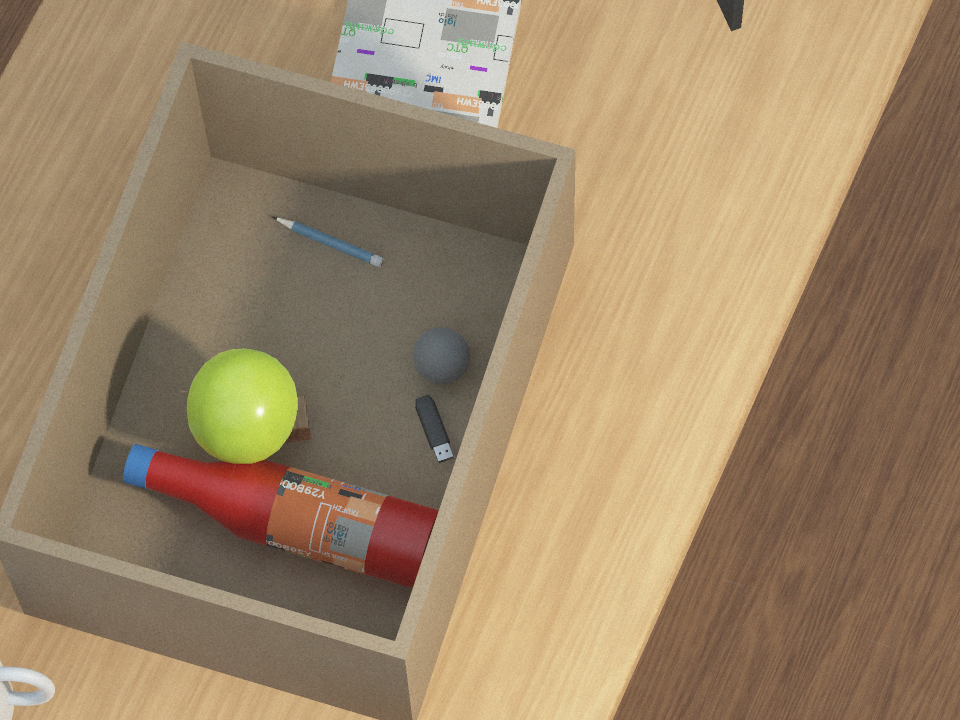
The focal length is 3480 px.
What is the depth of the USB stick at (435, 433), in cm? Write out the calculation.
Physical span ≈ 5.2 cm
Endpoints: (422, 397), (446, 460)
Apparent span = √((446 - 422)² + (460 - 397)²) = 67 px
Depth = focal length × physical span / apparent span = 3480 × 5.2 / 67 = 270.1 cm
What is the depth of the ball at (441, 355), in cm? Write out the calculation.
Physical span ≈ 4.2 cm
Endpoints: (441, 327), (441, 383)
Apparent span = 383 - 327 = 56 px
Depth = focal length × physical span / apparent span = 3480 × 4.2 / 56 = 261.0 cm
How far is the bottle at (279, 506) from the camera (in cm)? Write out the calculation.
Physical span ≈ 23.2 cm
Endpoints: (126, 461), (425, 549)
Apparent span = √((425 - 126)² + (549 - 461)²) = 312 px
Depth = focal length × physical span / apparent span = 3480 × 23.2 / 312 = 258.8 cm
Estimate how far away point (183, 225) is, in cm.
266.2
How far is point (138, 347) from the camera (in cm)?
262.8
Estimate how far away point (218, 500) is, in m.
2.529
